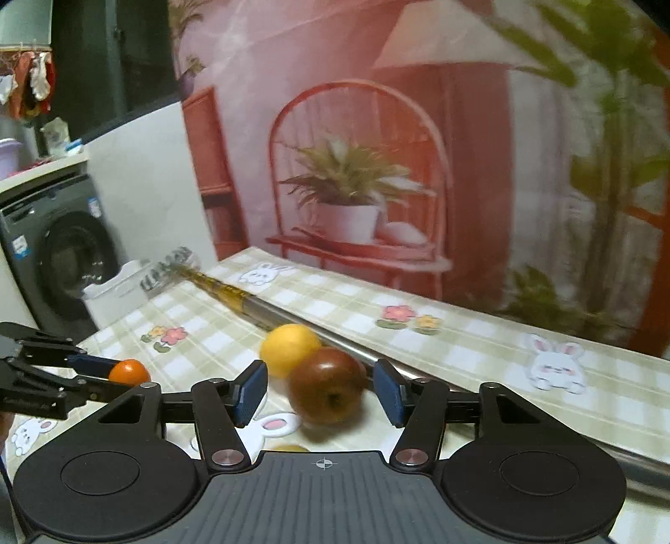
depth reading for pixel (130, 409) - 7.2 cm.
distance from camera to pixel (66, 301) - 98.4 cm.
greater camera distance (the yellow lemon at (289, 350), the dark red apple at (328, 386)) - The yellow lemon.
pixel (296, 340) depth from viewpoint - 28.1 cm.
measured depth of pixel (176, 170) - 123.5 cm.
